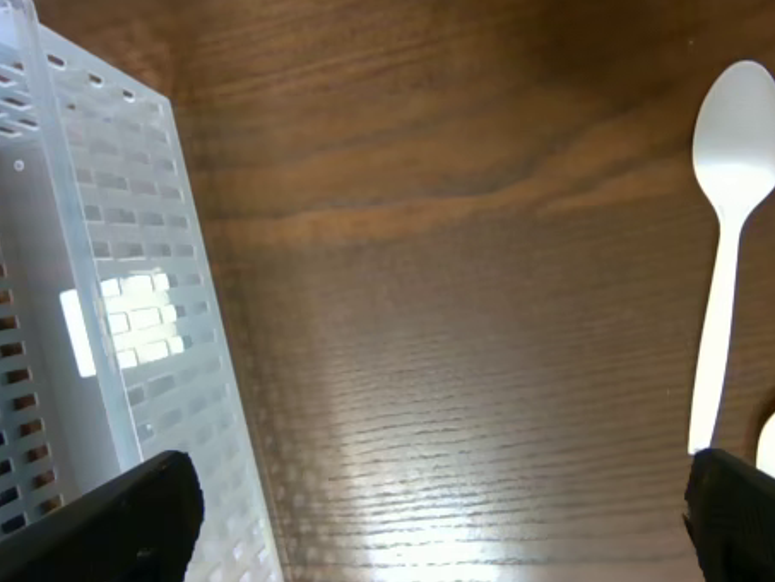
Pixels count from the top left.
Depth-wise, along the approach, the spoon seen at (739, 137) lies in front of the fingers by 16.5 cm.
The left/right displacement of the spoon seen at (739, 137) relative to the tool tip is 12.7 cm to the right.
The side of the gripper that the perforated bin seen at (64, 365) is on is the left.
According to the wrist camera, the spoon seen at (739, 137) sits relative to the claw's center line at 3.4 cm up.
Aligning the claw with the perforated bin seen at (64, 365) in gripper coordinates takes 19.2 cm to the left and 8.2 cm down.
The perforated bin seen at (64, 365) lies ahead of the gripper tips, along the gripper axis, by 17.1 cm.
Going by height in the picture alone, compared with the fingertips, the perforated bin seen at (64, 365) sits higher.
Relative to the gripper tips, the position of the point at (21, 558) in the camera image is lower.
